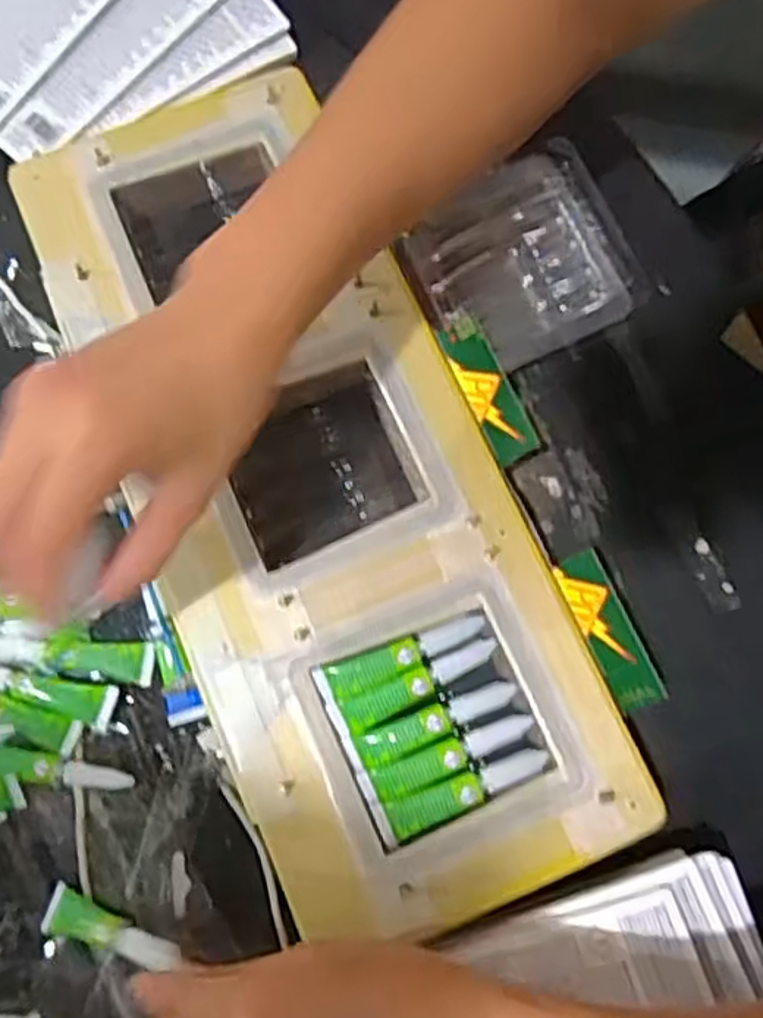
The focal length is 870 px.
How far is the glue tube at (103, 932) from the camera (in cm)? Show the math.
Opposite edges: (52, 893), (181, 965)
True size ≈ 6.5 cm
Size in the image = √((181 - 52)² + (965 - 893)²) = 148 px
Distance = focal length × true size / size in the image = 870 × 6.5 / 148 = 38.2 cm
